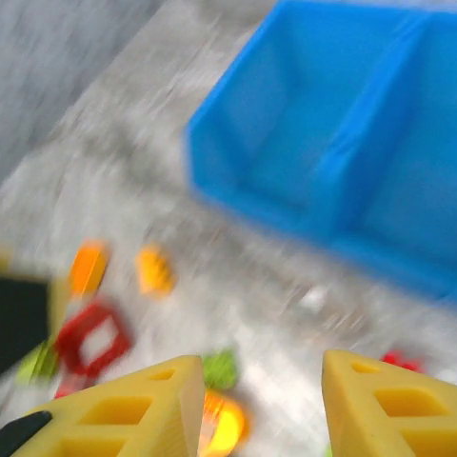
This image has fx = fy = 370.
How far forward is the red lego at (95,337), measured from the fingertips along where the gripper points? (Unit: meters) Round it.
0.25m

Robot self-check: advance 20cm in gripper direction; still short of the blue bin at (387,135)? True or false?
true

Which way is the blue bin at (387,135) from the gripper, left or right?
right

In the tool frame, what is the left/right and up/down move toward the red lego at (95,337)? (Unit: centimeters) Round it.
18cm to the left / 21cm down

